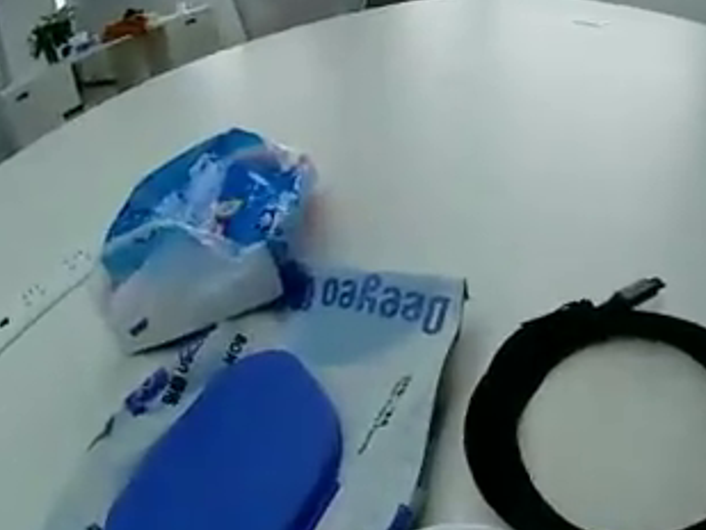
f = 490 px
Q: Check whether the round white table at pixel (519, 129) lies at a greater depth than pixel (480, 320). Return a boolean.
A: True
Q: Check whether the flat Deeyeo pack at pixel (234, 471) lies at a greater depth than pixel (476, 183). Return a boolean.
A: False
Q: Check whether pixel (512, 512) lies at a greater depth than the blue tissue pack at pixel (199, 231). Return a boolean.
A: False
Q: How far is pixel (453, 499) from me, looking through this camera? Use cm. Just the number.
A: 14.8
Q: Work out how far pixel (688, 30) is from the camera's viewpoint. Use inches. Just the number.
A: 36.3
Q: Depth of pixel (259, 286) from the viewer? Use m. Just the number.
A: 0.206
